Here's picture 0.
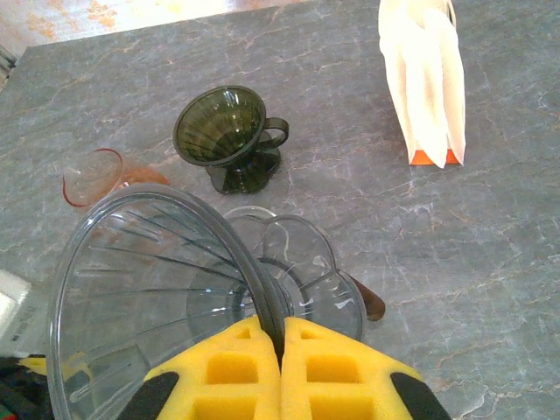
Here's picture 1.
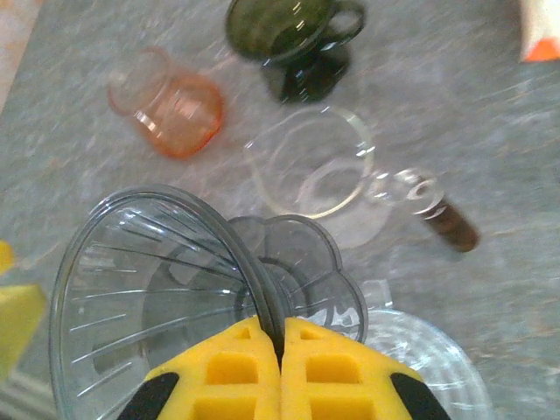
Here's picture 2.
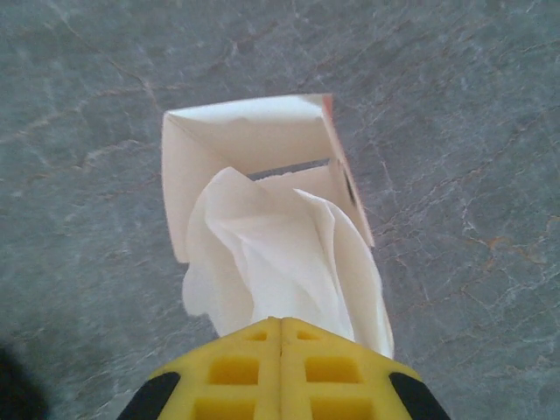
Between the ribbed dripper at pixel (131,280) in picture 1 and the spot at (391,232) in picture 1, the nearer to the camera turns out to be the ribbed dripper at pixel (131,280) in picture 1.
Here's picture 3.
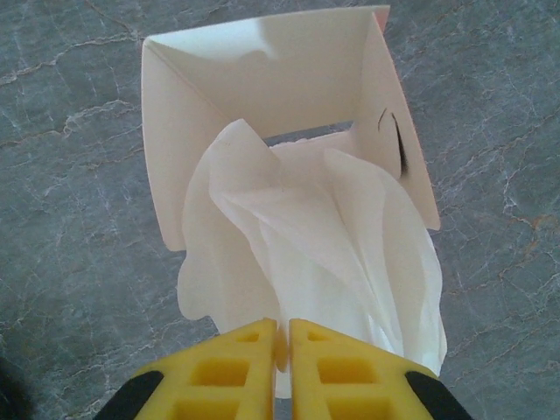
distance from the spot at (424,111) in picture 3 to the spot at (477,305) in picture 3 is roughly 120 mm
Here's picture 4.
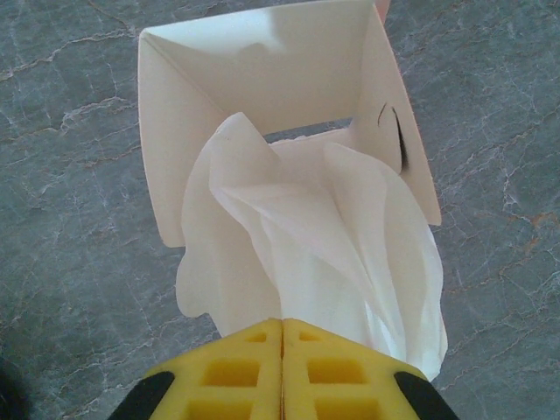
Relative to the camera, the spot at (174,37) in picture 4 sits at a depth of 79 mm.
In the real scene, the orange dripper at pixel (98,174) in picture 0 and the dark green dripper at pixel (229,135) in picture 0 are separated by 152 mm, point to point.
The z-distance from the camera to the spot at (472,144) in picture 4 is 206 mm.
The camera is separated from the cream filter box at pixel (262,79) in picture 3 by 96 mm.
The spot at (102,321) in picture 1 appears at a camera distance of 148 mm.
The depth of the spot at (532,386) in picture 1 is 234 mm.
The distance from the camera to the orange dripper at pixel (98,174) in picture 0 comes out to 372 mm.
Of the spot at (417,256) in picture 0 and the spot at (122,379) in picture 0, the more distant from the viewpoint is the spot at (417,256) in picture 0.
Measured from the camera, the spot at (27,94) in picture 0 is 630 mm away.
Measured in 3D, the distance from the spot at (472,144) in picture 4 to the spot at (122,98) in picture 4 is 211 mm.
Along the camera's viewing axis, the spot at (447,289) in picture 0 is 317 mm out.
